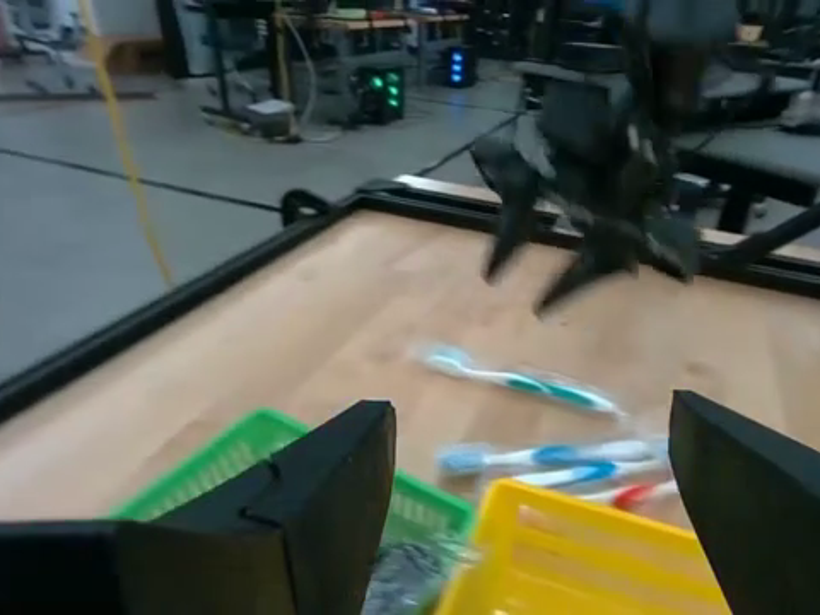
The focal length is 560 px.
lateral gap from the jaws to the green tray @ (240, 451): left 14.8 centimeters
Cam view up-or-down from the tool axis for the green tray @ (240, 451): down
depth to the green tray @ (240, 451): 31.5 centimeters
